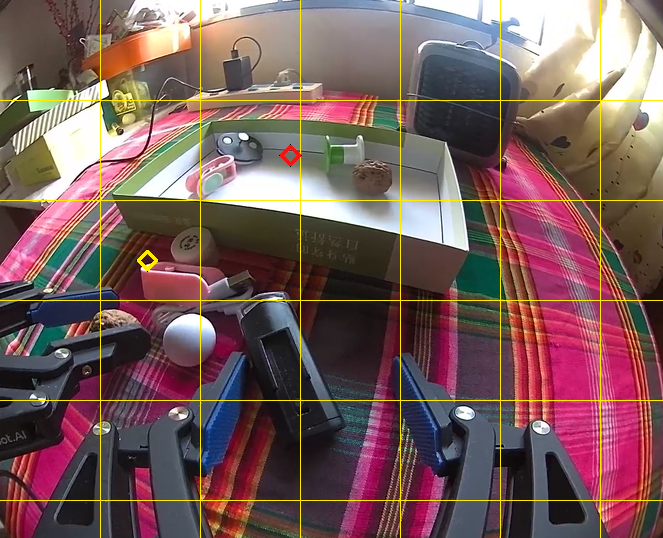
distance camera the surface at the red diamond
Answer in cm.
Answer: 25.3 centimeters.
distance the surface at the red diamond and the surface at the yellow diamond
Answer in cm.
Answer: 16.2 centimeters.
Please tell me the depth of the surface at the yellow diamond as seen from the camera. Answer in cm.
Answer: 16.4 centimeters.
